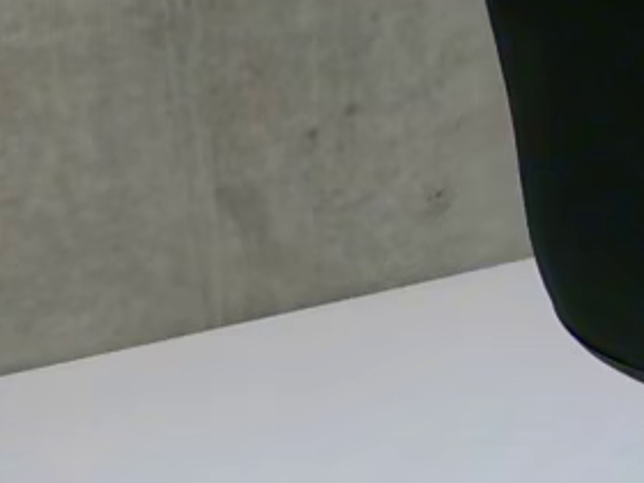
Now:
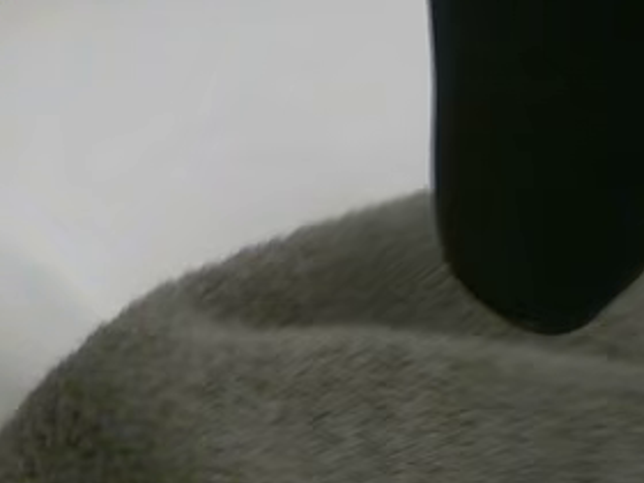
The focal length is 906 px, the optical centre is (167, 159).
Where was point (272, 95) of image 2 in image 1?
out of view
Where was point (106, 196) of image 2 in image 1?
out of view
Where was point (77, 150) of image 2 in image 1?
out of view
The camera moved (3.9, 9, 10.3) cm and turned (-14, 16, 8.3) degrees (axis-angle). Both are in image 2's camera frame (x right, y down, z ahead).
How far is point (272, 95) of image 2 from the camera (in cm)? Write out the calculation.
Same point in image 1: out of view, so can't triangulate
Depth: about 45.5 cm
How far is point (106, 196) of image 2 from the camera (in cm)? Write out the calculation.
Same point in image 1: out of view, so can't triangulate
Depth: about 39.0 cm
